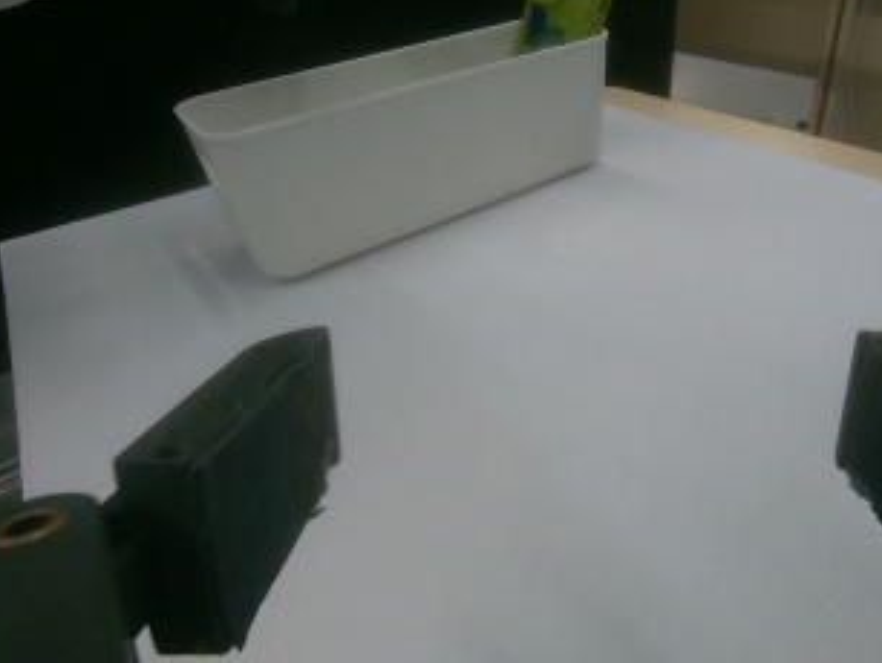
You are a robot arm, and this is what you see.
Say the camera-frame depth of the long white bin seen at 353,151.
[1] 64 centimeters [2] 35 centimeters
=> 2
